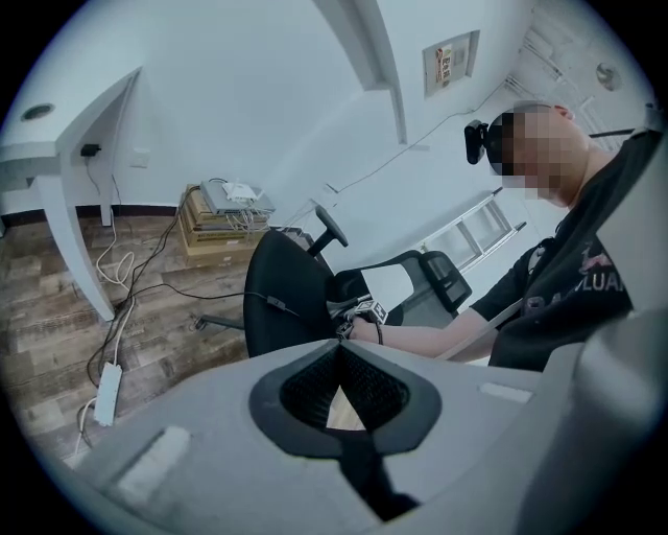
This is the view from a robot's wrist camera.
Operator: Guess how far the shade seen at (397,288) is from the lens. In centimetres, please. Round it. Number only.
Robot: 59
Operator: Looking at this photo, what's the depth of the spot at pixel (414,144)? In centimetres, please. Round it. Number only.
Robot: 116
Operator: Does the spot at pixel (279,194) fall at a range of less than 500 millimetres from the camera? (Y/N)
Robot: N
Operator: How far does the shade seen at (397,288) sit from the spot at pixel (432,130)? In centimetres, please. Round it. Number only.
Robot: 156
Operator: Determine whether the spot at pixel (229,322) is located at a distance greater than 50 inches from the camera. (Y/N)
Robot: N
